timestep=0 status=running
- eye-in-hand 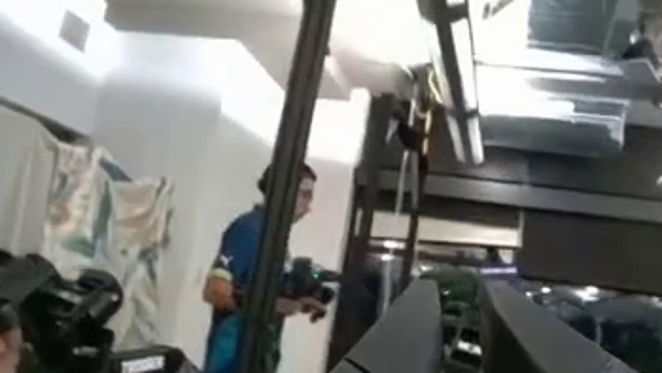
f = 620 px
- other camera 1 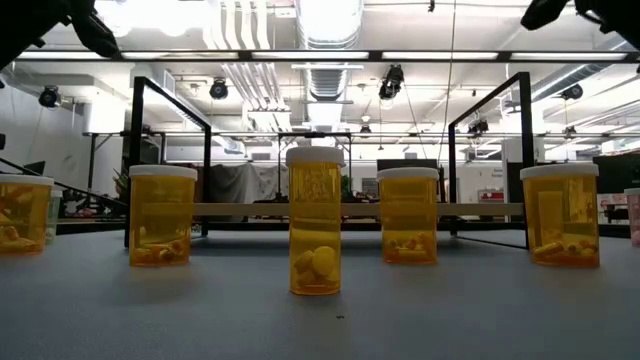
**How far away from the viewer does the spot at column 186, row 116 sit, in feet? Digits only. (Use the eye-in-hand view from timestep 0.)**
13.5

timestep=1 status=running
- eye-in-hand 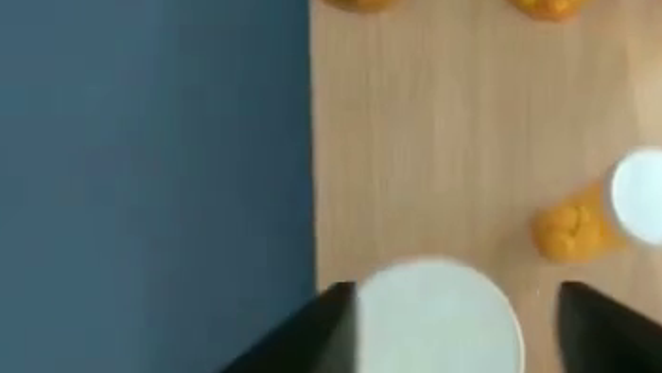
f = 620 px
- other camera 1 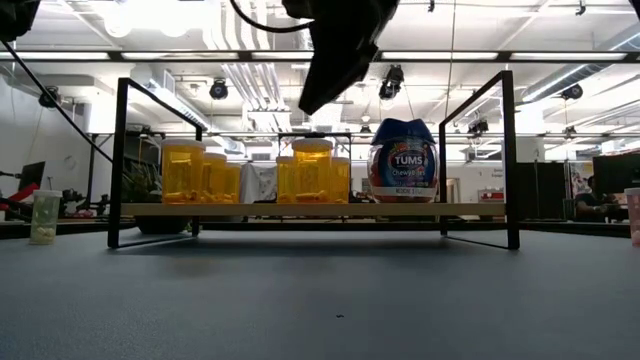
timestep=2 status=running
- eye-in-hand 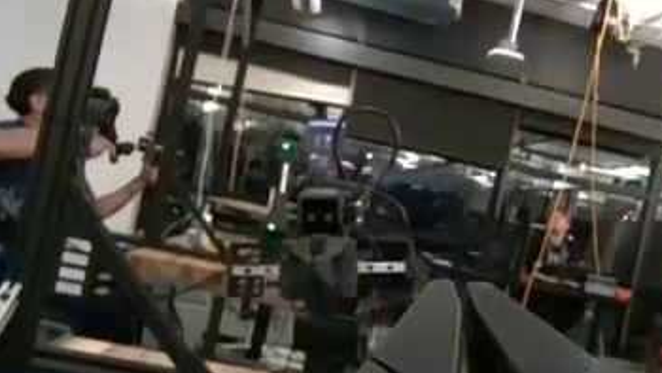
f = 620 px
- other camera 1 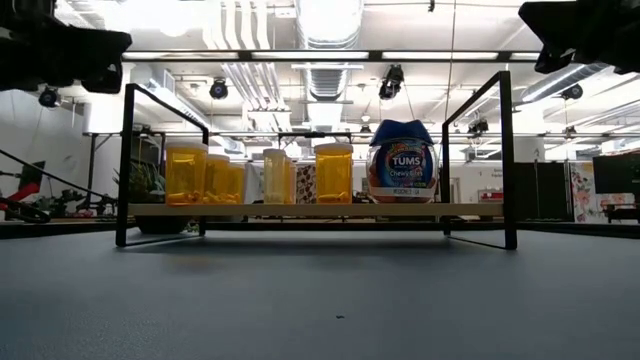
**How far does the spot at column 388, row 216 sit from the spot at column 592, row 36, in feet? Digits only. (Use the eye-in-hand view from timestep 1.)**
0.4

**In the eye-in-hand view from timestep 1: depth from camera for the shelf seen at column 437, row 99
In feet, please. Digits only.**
0.7

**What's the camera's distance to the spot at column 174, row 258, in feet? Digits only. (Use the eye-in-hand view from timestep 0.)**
12.6

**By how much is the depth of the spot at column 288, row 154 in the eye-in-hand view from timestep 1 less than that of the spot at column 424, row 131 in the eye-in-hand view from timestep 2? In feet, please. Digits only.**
14.3

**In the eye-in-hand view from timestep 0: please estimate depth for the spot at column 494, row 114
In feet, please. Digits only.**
14.4

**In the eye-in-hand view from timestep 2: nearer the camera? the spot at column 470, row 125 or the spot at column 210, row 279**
spot at column 210, row 279

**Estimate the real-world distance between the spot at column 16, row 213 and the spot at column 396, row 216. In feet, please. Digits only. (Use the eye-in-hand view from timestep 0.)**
7.7

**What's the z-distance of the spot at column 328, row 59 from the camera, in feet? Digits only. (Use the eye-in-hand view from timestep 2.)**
15.8

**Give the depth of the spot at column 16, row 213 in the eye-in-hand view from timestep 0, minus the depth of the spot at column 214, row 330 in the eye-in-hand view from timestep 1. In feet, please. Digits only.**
8.9

